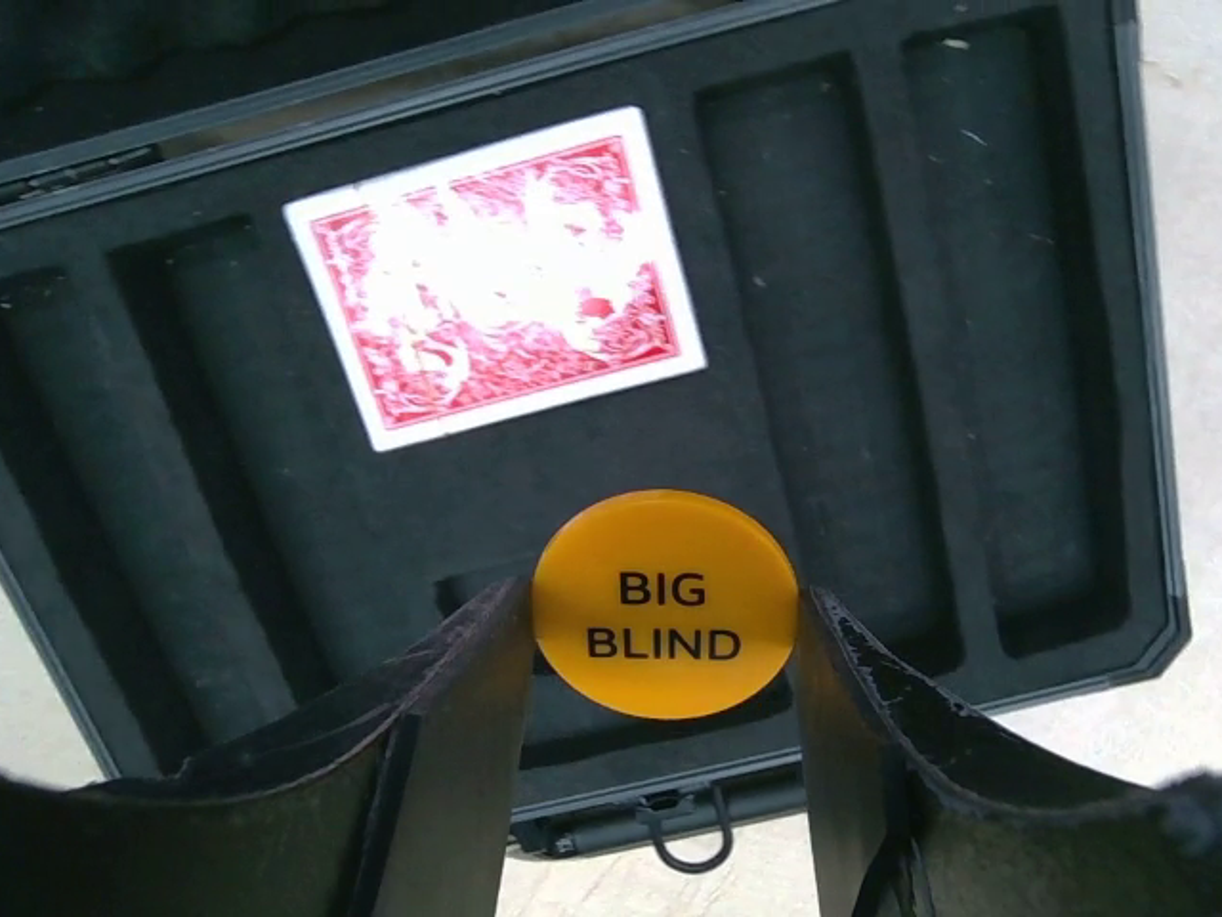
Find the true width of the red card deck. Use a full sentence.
The real width of the red card deck is roughly 9 cm.
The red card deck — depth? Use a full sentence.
The camera depth at the red card deck is 21 cm.
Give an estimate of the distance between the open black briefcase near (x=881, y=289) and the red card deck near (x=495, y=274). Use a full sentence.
Measured in 3D, the distance from the open black briefcase to the red card deck is 11 cm.
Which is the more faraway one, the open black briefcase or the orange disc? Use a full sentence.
Of the pair the open black briefcase and the orange disc, the one farther out is the open black briefcase.
